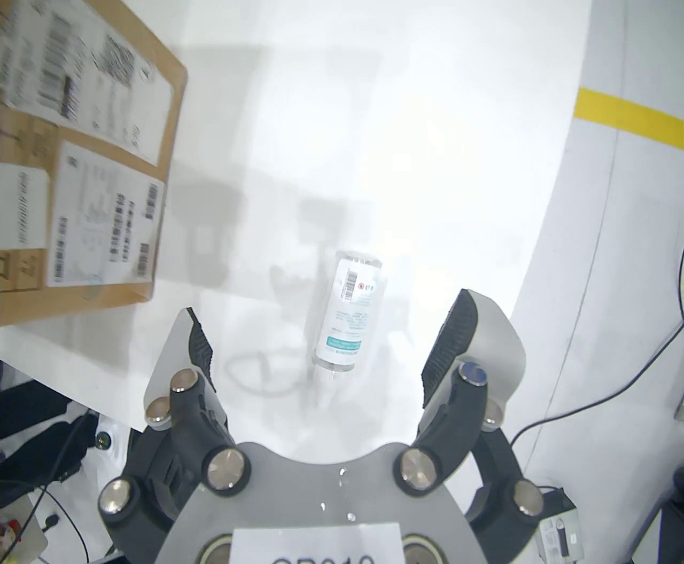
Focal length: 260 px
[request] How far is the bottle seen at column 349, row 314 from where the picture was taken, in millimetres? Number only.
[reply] 203
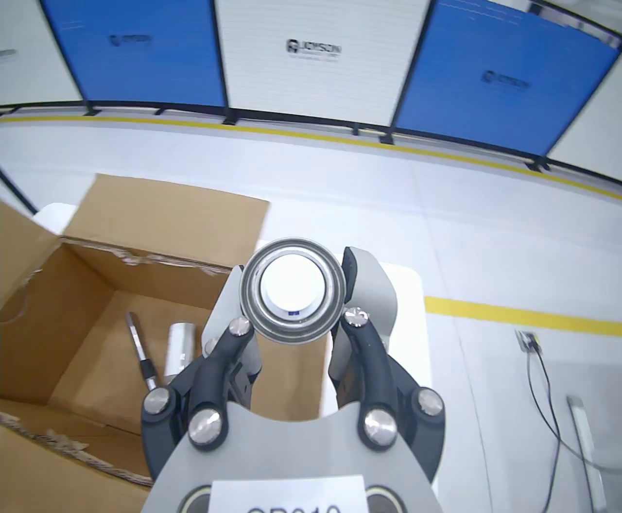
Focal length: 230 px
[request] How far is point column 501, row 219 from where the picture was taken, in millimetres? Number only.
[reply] 1565
